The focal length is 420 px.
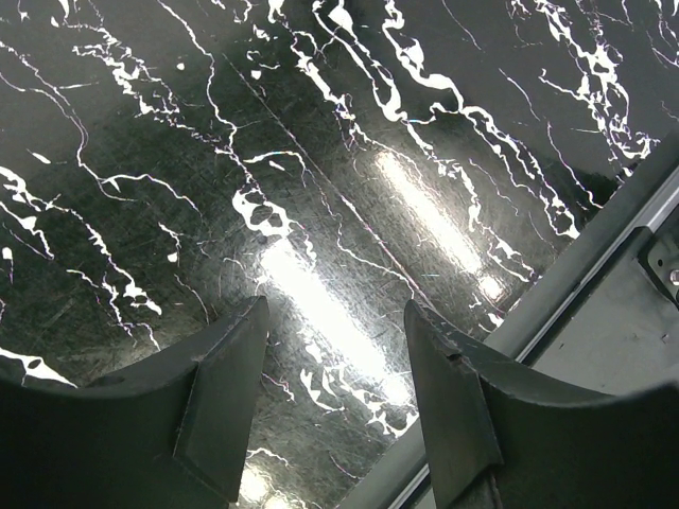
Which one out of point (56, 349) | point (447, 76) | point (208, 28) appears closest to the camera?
point (56, 349)

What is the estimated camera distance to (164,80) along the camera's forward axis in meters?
0.267

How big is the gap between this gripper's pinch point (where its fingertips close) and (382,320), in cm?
15.1

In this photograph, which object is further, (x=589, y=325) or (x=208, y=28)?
(x=589, y=325)

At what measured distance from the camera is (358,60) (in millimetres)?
303

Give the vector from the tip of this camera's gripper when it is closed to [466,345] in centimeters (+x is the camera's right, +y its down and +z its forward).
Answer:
(3.3, 0.2, -4.8)

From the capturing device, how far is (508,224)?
1.077 ft

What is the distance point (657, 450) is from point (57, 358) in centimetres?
28.4

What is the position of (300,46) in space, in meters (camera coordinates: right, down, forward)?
(-0.029, -0.151, 0.293)

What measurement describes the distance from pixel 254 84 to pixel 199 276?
0.135 metres

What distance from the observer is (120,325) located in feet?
0.819

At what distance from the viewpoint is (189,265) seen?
0.862 feet

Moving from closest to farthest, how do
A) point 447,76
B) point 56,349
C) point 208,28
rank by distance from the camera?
1. point 56,349
2. point 208,28
3. point 447,76

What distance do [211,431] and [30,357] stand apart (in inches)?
8.30

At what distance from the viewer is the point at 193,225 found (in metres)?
0.265

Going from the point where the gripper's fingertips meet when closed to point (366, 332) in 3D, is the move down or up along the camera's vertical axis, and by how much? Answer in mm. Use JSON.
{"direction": "down", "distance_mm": 33}

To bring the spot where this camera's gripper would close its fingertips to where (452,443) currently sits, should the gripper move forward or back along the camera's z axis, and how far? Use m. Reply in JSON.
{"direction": "back", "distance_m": 0.058}

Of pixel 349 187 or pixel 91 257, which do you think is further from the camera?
pixel 349 187

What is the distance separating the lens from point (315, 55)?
0.295 m

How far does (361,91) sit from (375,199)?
8.1 centimetres

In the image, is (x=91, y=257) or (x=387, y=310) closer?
(x=91, y=257)

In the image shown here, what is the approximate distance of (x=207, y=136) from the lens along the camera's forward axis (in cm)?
27.1

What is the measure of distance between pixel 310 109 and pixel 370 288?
0.134 m

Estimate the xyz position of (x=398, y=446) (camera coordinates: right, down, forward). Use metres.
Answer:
(0.041, 0.134, 0.292)

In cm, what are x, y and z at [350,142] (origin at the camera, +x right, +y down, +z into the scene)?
(0.7, -8.3, 29.7)

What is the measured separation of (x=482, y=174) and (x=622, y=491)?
30.8cm

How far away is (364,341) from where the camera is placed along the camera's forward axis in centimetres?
29.0
